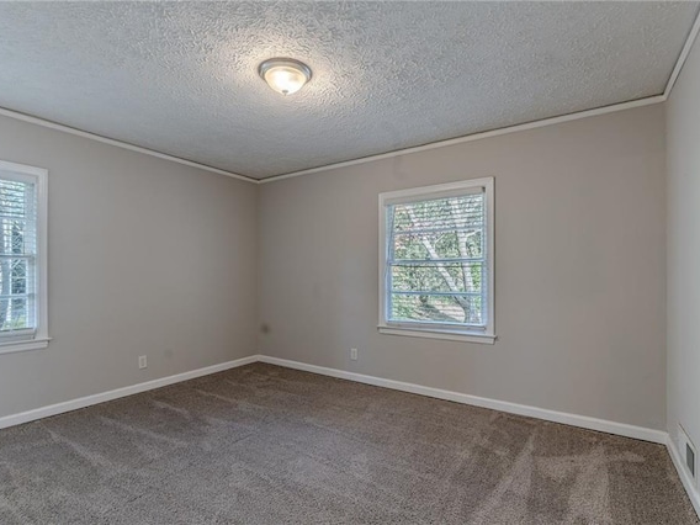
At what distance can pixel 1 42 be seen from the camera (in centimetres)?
217

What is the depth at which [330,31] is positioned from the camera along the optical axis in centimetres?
212

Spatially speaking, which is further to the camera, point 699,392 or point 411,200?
point 411,200

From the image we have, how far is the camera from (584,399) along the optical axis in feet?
10.5

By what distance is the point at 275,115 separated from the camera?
3.24 m

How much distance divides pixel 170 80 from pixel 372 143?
1.99 metres

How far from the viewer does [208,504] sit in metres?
2.10

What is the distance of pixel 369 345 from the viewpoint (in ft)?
14.4

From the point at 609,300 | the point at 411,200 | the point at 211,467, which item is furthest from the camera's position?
the point at 411,200

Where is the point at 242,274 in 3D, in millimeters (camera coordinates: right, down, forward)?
(-1458, 158, 5193)

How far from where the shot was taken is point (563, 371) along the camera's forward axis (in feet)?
10.8

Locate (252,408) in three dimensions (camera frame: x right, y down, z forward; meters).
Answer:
(-0.91, 1.35, 3.56)

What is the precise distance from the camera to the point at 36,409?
3.20 metres

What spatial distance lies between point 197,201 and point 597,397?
4.44 meters

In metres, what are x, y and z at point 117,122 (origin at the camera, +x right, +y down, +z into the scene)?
(-2.04, -1.22, 3.34)

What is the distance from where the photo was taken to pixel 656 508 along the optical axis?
2.15m

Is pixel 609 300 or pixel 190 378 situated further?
pixel 190 378

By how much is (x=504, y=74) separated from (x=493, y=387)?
103 inches

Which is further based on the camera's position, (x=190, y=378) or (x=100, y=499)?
(x=190, y=378)

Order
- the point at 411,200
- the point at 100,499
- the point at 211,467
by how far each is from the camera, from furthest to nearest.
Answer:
the point at 411,200, the point at 211,467, the point at 100,499

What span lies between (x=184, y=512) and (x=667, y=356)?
3.34 metres

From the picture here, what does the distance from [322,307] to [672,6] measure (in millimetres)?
3861

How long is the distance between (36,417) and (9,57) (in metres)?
2.76
